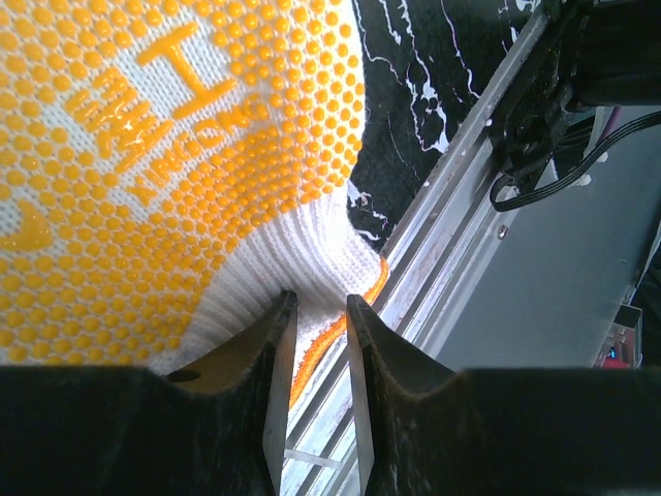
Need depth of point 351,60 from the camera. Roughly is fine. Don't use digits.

one hundred nineteen millimetres

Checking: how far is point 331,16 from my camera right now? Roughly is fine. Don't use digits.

one hundred twelve millimetres

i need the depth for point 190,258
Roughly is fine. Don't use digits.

one hundred eighteen millimetres

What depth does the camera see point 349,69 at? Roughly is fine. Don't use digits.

one hundred twenty millimetres

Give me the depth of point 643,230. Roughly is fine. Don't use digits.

five hundred sixty-nine millimetres

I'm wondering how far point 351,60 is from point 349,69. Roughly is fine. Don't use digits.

three millimetres

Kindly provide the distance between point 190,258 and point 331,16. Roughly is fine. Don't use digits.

seventy-nine millimetres

